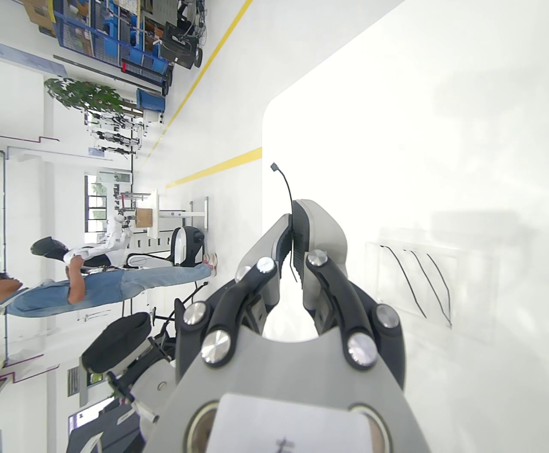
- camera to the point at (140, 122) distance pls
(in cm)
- 483.8 cm or so.
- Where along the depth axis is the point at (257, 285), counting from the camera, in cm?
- Depth: 8.0 cm.
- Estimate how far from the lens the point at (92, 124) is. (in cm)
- 461.5 cm.
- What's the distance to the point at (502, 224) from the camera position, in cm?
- That's 18.0 cm.
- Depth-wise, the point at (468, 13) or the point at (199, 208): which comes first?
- The point at (468, 13).
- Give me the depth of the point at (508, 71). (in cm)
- Depth: 17.7 cm.
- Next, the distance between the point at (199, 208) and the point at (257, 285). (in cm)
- They're about 307.1 cm apart.
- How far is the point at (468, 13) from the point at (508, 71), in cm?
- Roughly 8.1 cm.
